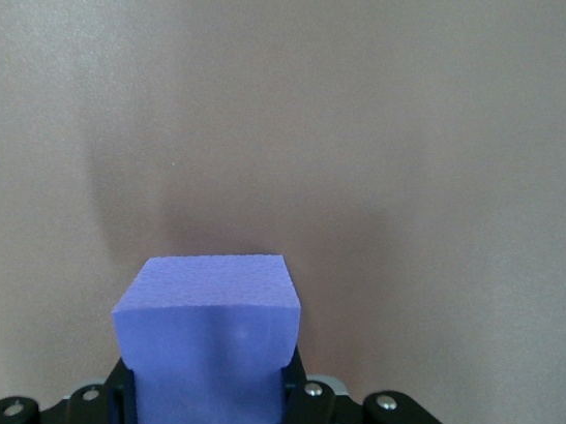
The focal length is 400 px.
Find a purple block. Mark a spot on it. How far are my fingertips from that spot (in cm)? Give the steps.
Where the fingertips would meet: pixel (212, 354), depth: about 16.4 cm
Purple block: pixel (208, 325), depth: about 12.6 cm
Ahead = object depth - fingertip depth = 12.6 - 16.4 = -3.8 cm
Right of the fingertips: about 0.1 cm
Down from the fingertips: about -2.3 cm
Total distance = sqrt(ahead^2 + right^2 + down^2) = sqrt((-3.8)^2 + 0.1^2 + (-2.3)^2) = 4.4 cm
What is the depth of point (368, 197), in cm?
18.5
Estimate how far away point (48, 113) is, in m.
0.166
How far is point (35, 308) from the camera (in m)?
0.178
